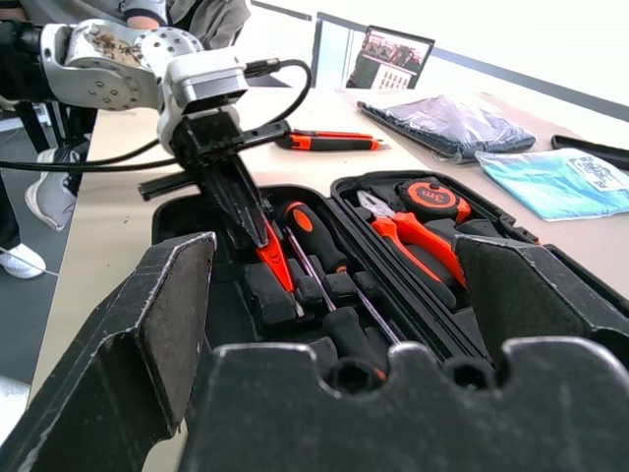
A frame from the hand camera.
Query: I want to know how far the spot at pixel column 72, row 319 is from the camera.
1) 50.7 centimeters
2) 24.2 centimeters
Result: 2) 24.2 centimeters
Query: I want to know how far the spot at pixel column 370, row 55 is from the camera.
1) 50.9 centimeters
2) 23.8 centimeters
3) 108.9 centimeters
Result: 3) 108.9 centimeters
Query: I want to know how far the spot at pixel column 194, row 141 is from the camera.
1) 139.2 centimeters
2) 26.3 centimeters
3) 45.8 centimeters
4) 79.8 centimeters
Result: 2) 26.3 centimeters
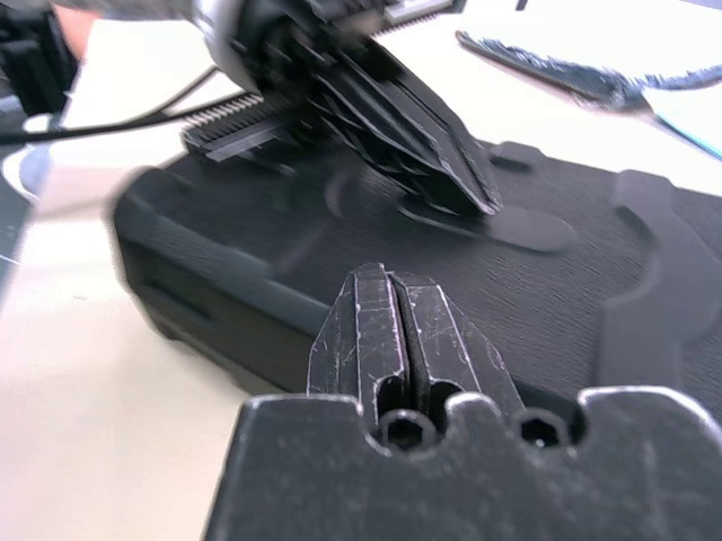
Query: I want to know how far the spot at pixel column 548, row 398 is from the camera.
1) 4.9 centimeters
2) 10.2 centimeters
3) 2.3 centimeters
4) 1.1 centimeters
Result: 2) 10.2 centimeters
Query: I want to know how far the spot at pixel column 563, row 88 is from the camera.
1) 42.3 centimeters
2) 26.4 centimeters
Result: 1) 42.3 centimeters
Query: I want to know how far the spot at pixel column 64, row 510 is from the camera.
1) 13.3 centimeters
2) 27.1 centimeters
3) 112.7 centimeters
4) 55.3 centimeters
Result: 1) 13.3 centimeters
